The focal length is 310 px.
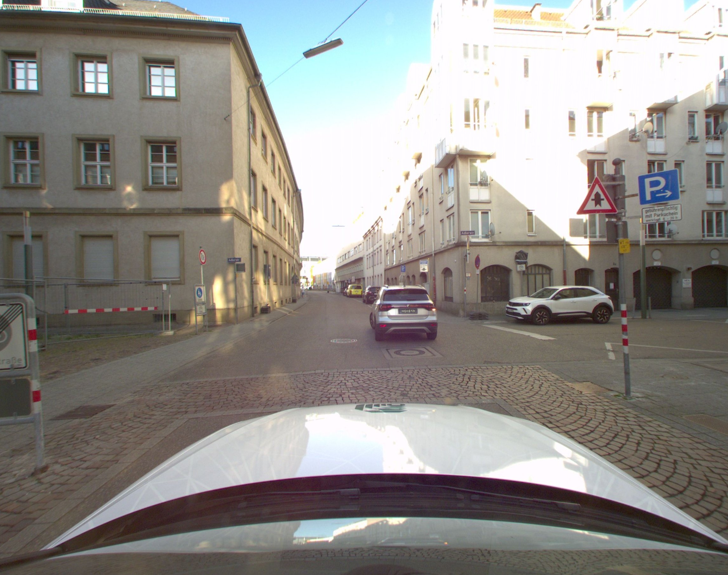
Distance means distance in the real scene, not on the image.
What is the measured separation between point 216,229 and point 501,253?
1374 centimetres

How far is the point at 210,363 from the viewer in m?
6.96

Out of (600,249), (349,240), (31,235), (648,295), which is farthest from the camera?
(349,240)

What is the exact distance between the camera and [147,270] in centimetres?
1415

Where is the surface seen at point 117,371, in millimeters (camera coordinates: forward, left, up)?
(6374, 4940, -1668)

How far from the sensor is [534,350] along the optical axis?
692cm

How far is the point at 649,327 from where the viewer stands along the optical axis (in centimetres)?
1043

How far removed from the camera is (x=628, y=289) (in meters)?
15.6

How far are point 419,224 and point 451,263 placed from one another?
6.69 m

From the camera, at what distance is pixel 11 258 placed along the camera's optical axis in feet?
45.6

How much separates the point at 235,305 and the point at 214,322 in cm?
118

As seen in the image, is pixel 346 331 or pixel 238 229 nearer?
pixel 346 331

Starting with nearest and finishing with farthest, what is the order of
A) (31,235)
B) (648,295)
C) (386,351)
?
1. (386,351)
2. (31,235)
3. (648,295)

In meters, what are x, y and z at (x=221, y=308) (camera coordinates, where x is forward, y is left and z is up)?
(14.34, 6.50, -0.96)

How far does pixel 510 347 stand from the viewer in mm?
7320

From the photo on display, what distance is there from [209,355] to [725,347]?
12.6 metres

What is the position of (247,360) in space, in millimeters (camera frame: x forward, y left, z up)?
(6962, 2596, -1602)

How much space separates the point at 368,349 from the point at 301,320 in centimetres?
838

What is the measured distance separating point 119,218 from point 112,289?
123 inches

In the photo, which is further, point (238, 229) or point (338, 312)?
point (338, 312)

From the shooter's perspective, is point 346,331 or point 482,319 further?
point 482,319

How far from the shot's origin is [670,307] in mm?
16218

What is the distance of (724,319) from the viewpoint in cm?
1245
